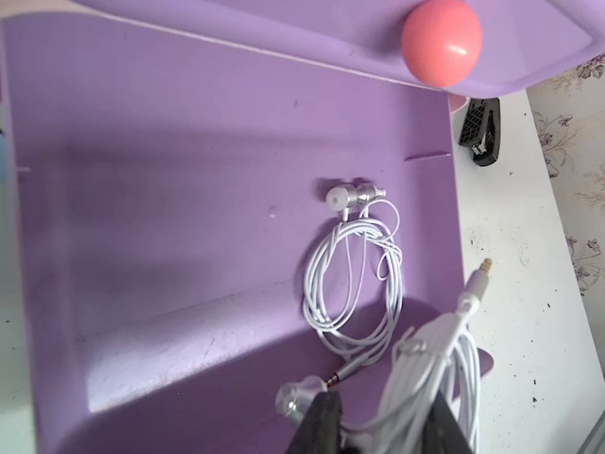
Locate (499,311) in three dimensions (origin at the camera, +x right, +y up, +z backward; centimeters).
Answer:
(23.2, -9.3, -42.4)

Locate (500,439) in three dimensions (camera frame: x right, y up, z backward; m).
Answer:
(0.205, -0.205, -0.383)

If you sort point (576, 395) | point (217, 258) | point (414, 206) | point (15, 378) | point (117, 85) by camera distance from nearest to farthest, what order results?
point (117, 85)
point (217, 258)
point (15, 378)
point (414, 206)
point (576, 395)

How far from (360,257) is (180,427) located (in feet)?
0.365

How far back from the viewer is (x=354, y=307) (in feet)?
0.739

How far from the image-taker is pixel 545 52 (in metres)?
0.124

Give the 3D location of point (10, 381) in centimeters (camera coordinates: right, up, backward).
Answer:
(-12.4, -6.1, -20.6)

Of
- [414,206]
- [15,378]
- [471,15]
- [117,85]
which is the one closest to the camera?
[471,15]

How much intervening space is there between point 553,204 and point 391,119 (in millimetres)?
492

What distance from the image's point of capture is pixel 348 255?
0.719ft

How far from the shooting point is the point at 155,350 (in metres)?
0.173

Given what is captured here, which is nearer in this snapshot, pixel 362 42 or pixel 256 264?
pixel 362 42

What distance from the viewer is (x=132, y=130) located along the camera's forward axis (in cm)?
16.2

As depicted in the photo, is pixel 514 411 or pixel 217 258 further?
pixel 514 411

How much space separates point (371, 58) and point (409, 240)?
0.141 m

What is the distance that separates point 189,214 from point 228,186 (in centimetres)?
2.0

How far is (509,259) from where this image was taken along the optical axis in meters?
0.458

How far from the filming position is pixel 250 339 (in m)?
0.193

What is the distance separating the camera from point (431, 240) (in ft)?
0.764

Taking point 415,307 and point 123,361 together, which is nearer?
point 123,361

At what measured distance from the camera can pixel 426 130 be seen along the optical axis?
223 mm

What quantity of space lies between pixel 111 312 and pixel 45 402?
0.030 meters
